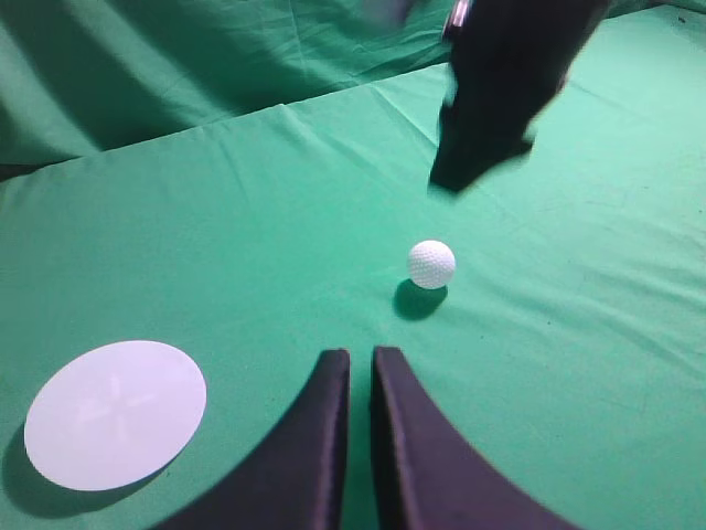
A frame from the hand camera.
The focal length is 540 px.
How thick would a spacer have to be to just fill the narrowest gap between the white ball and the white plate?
0.18 m

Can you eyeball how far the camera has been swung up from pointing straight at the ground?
48 degrees

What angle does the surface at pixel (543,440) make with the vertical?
90 degrees

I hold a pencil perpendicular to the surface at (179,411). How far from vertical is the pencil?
5 degrees

